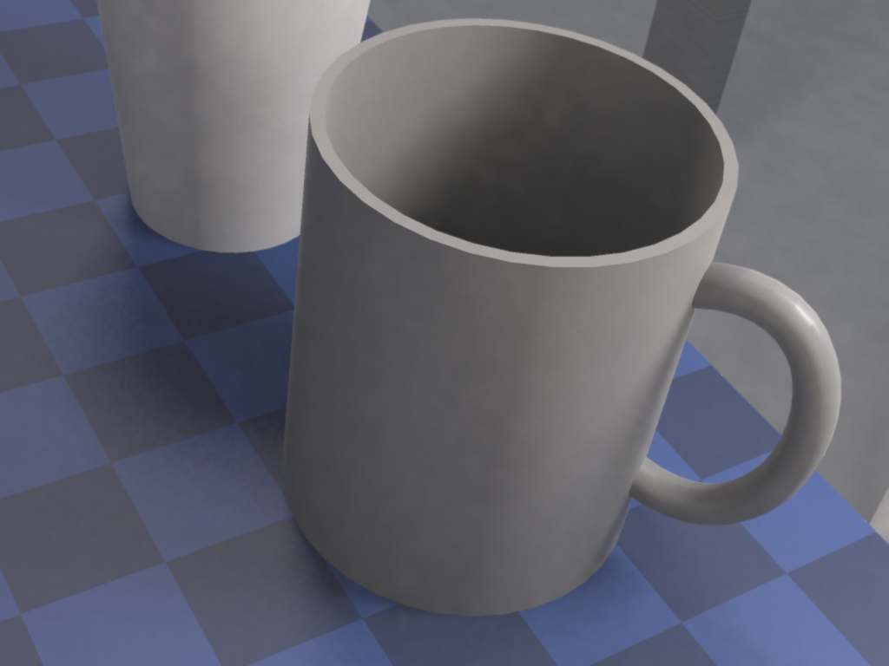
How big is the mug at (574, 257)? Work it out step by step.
Physical span ≈ 13.3 cm
Endpoints: (548, 601), (591, 37)
Span in the image = sqrt((591 - 548)^2 + (601 - 37)^2) = 566 px
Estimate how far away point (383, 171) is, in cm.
33.2
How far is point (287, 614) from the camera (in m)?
0.32
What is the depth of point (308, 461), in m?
0.32
